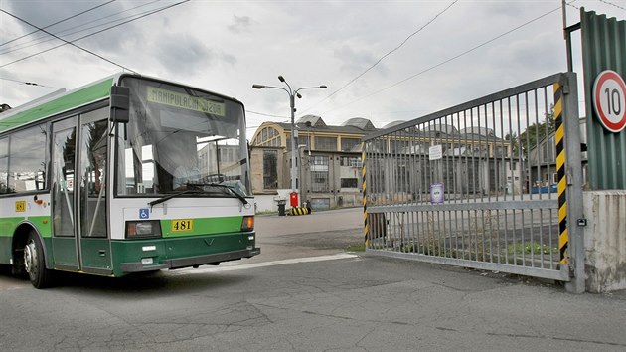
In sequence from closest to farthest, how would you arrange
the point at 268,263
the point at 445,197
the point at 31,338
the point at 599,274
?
the point at 31,338 < the point at 599,274 < the point at 445,197 < the point at 268,263

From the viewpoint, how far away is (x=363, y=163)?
34.3ft

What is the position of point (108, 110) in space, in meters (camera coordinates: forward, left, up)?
(6.58, 2.84, 0.90)

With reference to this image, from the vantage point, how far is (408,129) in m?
9.13

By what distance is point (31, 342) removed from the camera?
4734 millimetres

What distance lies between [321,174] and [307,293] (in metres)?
55.6

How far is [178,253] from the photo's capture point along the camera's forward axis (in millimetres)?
6617

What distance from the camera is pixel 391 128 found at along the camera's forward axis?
952 cm

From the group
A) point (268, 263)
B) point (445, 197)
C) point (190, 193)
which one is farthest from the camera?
point (268, 263)

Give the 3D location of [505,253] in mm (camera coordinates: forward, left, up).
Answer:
(7070, -2872, -1150)

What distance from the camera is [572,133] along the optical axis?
600 cm

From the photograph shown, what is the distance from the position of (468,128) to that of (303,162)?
52.5m

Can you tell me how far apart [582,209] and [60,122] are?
25.2ft

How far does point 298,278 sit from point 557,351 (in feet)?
14.4

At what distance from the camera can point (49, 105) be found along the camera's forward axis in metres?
7.95

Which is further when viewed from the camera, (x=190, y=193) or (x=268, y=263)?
(x=268, y=263)

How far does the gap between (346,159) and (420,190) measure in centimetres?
5601

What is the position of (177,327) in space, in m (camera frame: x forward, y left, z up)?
(5.09, 1.46, -1.63)

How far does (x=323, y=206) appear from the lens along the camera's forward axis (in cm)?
6019

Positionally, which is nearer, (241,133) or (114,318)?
(114,318)

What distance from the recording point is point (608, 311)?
203 inches

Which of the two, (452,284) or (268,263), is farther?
(268,263)

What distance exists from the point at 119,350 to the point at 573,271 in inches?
207
